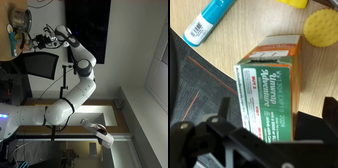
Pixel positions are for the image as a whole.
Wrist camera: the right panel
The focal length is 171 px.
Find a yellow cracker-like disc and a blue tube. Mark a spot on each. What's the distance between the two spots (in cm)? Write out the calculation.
Yellow cracker-like disc: at (324, 27), depth ~ 21.9 cm
Blue tube: at (205, 23), depth ~ 24.2 cm
Gap in the image plane ~ 15.8 cm
Depth gap = 24.2 - 21.9 = 2.3 cm
Total distance = sqrt(gap in the image plane**2 + depth gap**2) = sqrt(15.8**2 + 2.3**2) = 16.0 cm
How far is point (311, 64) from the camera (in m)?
0.25
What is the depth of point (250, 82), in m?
0.15
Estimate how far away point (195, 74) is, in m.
1.27
